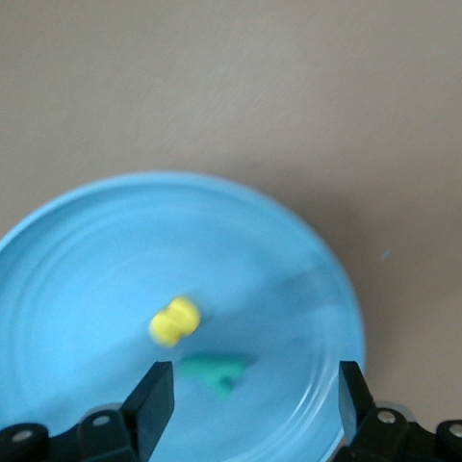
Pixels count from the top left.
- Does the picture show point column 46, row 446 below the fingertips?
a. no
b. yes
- b
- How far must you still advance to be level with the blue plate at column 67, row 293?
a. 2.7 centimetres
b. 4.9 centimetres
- a
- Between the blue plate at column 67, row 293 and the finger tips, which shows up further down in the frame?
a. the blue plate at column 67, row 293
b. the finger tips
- b
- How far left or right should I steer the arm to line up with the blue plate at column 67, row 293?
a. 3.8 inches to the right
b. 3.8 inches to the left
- b
